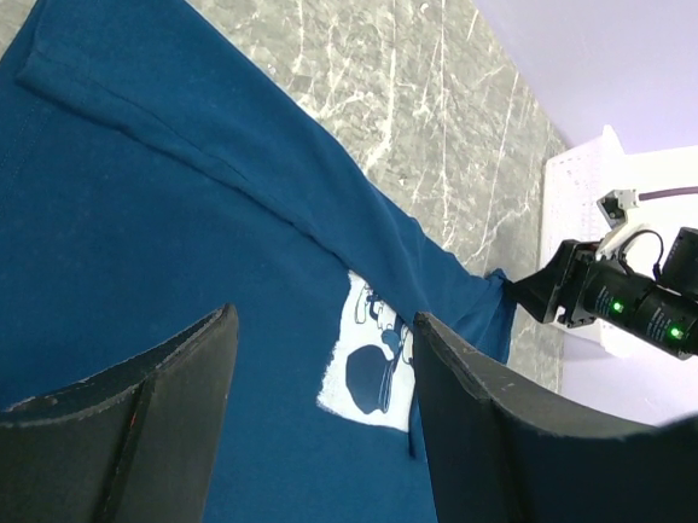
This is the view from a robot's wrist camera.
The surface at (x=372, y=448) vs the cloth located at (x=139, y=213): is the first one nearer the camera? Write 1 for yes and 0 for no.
0

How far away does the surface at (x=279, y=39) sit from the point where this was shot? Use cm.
34.1 cm

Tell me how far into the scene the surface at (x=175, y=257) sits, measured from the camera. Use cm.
27.0 cm

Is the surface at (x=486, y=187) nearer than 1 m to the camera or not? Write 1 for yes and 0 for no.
1

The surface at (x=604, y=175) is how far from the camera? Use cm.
71.2 cm

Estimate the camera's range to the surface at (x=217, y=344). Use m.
0.127 m

